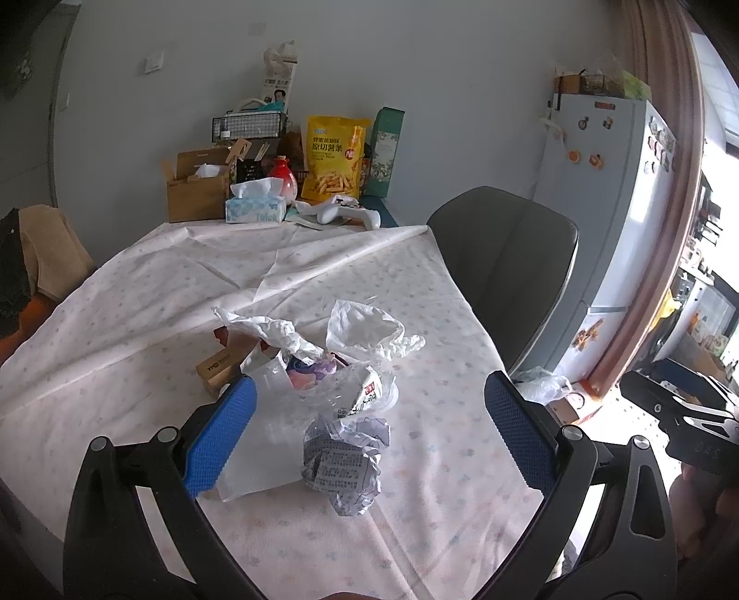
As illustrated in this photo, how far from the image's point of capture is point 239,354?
23.8 centimetres

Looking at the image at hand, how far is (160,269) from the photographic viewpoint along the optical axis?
1.295 feet

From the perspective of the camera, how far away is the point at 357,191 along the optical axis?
91.0 centimetres

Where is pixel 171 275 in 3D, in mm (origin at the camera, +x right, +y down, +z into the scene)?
(-327, -34, 388)

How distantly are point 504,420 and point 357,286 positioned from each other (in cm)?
36.2

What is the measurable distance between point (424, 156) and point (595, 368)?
1.390 meters

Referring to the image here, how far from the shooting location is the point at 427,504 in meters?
0.173

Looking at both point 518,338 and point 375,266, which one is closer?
point 375,266

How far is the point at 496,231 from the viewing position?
0.748 m

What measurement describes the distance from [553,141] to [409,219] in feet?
2.585

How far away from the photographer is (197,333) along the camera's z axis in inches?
11.62

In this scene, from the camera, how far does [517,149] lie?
1.026 m

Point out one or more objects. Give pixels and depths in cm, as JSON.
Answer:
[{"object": "crumpled paper", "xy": [344, 462], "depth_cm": 16.2}, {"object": "bench", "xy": [139, 296], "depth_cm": 32.6}]

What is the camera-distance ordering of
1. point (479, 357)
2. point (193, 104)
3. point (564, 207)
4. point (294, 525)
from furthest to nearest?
1. point (564, 207)
2. point (193, 104)
3. point (479, 357)
4. point (294, 525)

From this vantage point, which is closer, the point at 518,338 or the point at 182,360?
the point at 182,360

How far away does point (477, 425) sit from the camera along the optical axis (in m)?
0.243

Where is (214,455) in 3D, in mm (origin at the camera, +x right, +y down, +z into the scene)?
(-49, 51, 69)

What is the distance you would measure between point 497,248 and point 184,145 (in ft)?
4.059
